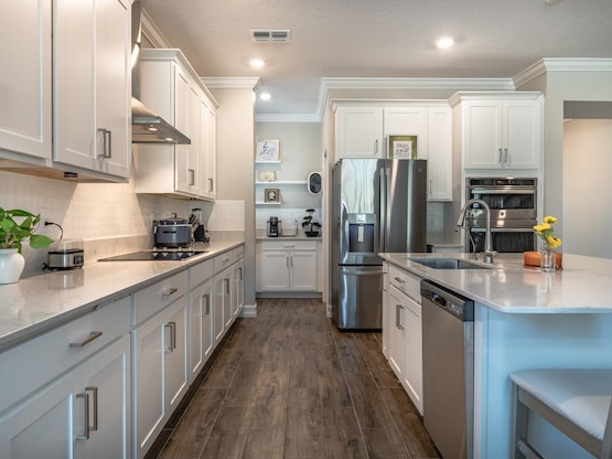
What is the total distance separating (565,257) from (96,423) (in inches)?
110

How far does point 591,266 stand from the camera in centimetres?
211

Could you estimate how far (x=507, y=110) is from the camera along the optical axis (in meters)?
4.11

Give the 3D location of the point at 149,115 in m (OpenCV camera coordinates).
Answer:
(-0.94, -0.69, 2.24)

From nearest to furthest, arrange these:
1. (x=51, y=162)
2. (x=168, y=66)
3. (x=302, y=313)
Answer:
(x=51, y=162), (x=168, y=66), (x=302, y=313)

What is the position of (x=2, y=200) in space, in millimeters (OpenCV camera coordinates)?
(-1300, -125, 1592)

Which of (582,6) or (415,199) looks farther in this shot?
(415,199)

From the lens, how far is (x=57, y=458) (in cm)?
104

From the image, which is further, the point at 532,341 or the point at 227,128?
the point at 227,128

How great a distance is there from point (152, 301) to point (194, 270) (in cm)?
71

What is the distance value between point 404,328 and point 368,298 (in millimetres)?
1653

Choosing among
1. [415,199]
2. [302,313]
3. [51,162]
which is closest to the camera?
[51,162]

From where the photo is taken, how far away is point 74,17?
1585 mm

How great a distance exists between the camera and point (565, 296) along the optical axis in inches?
51.6

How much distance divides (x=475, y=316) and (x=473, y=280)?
0.25 metres

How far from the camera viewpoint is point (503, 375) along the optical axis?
1374 mm

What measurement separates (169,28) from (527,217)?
13.1 feet

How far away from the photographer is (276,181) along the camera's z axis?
5741 millimetres

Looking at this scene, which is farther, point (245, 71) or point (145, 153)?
point (245, 71)

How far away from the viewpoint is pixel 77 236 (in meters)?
2.15

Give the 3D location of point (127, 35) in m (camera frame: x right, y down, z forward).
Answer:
(-1.01, -1.10, 2.10)

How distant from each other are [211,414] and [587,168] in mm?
6627

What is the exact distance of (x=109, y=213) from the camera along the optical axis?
255 cm
